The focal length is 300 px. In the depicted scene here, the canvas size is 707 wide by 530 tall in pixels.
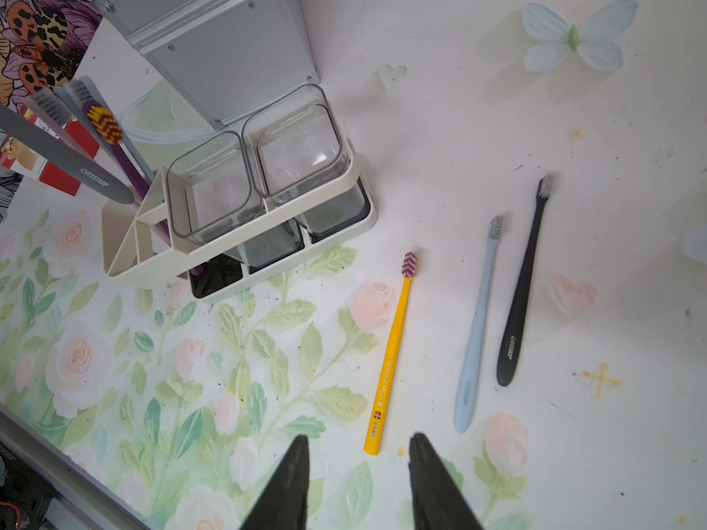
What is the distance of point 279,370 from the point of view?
0.312 m

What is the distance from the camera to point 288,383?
0.306 m

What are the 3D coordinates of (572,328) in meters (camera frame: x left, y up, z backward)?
(-0.189, -0.052, -0.251)

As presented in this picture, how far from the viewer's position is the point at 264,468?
11.47 inches

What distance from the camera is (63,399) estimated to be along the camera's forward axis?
1.254 feet

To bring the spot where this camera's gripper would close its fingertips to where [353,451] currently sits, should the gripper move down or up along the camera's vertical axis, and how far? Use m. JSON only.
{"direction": "down", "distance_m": 0.109}

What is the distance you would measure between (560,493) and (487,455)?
0.056 meters

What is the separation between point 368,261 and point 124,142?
228mm

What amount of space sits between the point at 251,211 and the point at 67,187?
41.7cm

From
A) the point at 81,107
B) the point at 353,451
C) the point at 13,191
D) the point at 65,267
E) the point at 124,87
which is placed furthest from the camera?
the point at 13,191

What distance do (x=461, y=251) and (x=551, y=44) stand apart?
0.233 meters

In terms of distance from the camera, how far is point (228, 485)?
0.973 ft

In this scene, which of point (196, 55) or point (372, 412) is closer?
point (372, 412)

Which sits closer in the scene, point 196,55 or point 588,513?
point 588,513

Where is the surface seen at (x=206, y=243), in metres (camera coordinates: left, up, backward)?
(0.123, 0.017, -0.252)

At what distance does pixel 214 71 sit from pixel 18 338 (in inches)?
17.83

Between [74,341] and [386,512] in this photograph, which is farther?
[74,341]

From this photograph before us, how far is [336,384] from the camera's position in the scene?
0.960ft

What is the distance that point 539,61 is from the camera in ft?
1.047

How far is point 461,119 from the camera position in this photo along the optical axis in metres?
0.327

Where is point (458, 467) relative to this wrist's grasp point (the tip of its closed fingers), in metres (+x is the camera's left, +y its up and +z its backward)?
(-0.088, -0.108, -0.154)

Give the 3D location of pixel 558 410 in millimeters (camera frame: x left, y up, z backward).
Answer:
(-170, -113, -238)

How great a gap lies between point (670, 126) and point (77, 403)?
0.704 metres

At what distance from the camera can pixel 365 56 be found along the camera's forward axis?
38.4cm

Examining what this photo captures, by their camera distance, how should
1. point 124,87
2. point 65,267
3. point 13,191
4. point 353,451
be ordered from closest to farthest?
1. point 353,451
2. point 65,267
3. point 124,87
4. point 13,191

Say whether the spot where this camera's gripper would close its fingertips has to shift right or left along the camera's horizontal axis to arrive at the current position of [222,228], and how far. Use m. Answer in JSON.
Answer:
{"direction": "left", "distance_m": 0.110}

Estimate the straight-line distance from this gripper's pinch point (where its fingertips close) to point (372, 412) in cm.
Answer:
19.1
